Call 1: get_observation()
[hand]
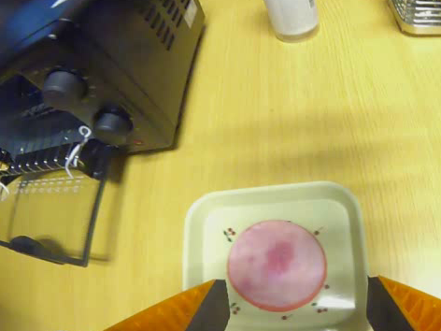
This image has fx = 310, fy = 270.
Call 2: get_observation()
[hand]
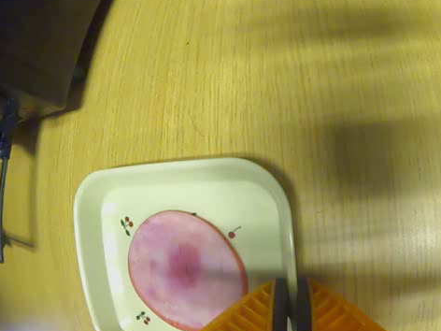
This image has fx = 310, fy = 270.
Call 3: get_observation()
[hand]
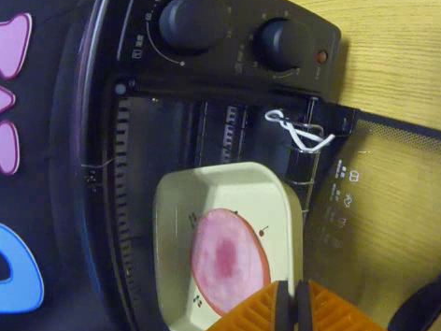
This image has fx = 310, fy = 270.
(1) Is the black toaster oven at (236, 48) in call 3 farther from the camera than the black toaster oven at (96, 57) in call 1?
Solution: No.
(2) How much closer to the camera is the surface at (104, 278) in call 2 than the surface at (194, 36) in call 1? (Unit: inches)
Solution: 7
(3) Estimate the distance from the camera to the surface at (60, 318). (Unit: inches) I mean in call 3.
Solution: 27
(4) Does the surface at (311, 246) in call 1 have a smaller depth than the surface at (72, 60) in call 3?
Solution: Yes.
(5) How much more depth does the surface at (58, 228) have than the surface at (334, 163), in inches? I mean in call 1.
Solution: 4
